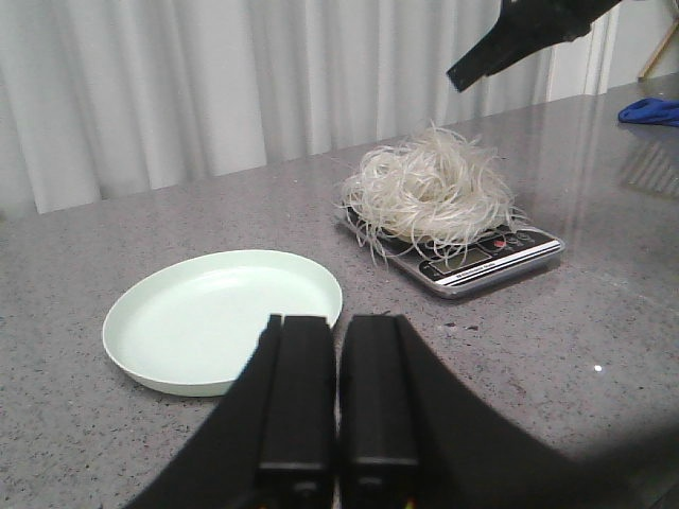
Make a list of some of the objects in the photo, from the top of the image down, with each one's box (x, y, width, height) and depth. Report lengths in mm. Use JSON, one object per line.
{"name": "blue cloth", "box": [619, 98, 60, 29], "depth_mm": 920}
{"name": "white oval plate", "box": [103, 250, 239, 147], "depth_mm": 425}

